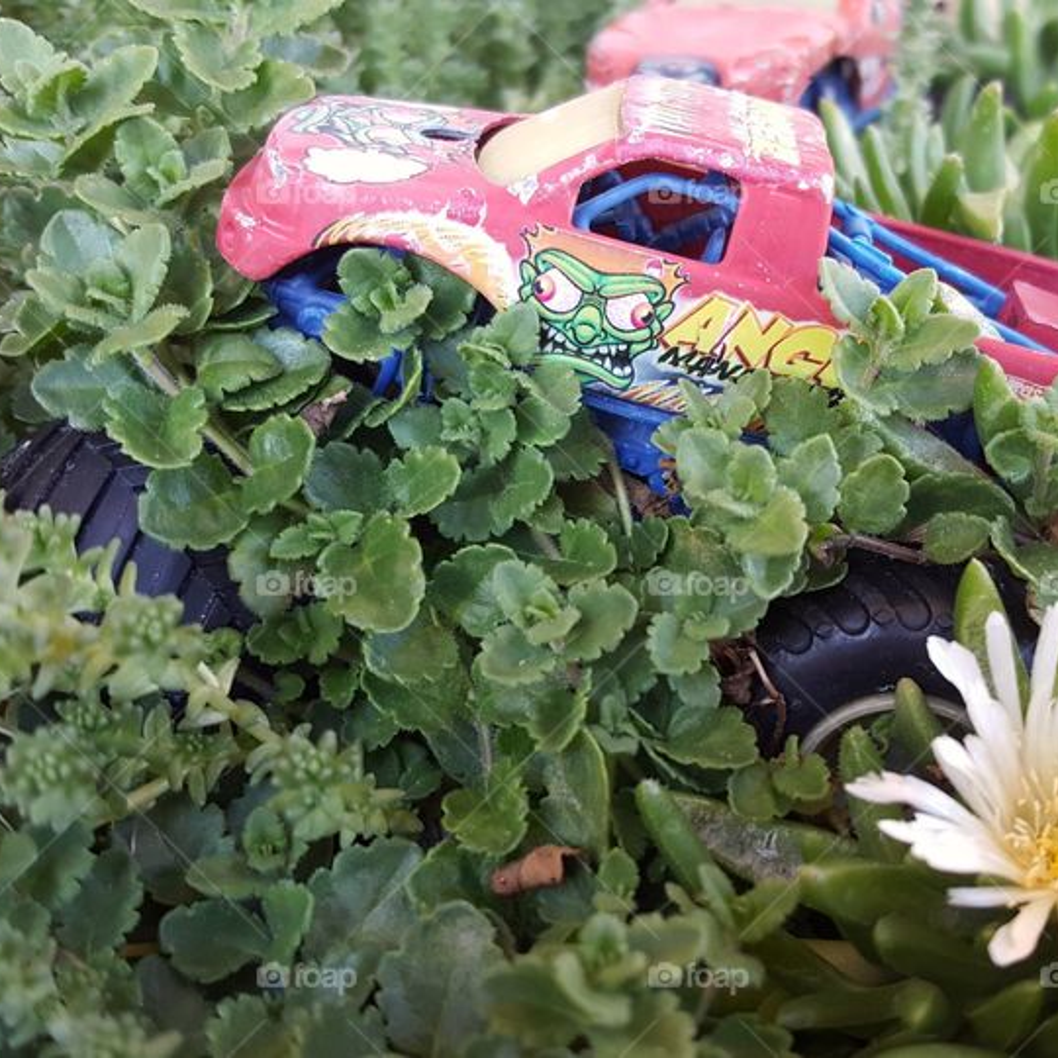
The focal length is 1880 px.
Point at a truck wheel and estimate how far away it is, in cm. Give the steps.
Pixel: (114, 520)
Endpoints: (22, 441), (247, 625)
Apparent span = √((247 − 22)² + (625 − 441)²) = 291 px
Actual span ≈ 2.4 cm
Depth = focal length × actual span / apparent span = 1880 × 2.4 / 291 = 15.5 cm
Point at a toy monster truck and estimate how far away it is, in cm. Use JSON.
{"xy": [629, 312], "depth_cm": 15.5}
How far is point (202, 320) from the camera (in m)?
0.153
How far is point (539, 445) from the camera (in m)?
0.155
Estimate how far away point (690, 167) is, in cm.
15.8
